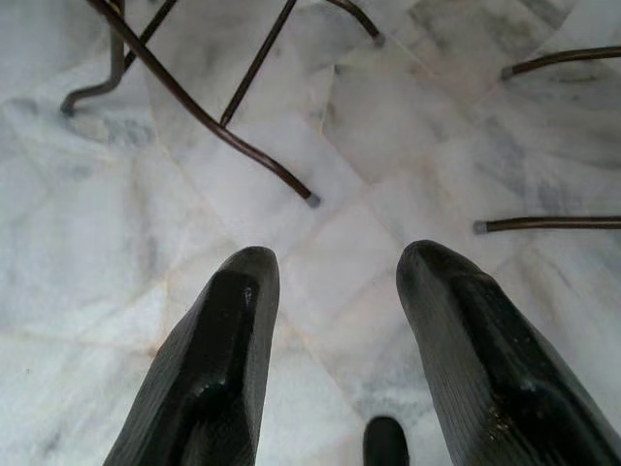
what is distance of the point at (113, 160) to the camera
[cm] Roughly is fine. 88 cm
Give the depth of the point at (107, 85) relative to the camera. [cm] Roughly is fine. 77 cm
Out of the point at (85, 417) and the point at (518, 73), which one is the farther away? the point at (518, 73)
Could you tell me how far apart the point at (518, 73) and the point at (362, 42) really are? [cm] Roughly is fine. 37 cm
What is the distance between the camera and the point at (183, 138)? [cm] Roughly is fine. 90 cm
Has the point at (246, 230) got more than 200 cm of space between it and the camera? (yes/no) no
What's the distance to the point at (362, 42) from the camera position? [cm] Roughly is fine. 98 cm
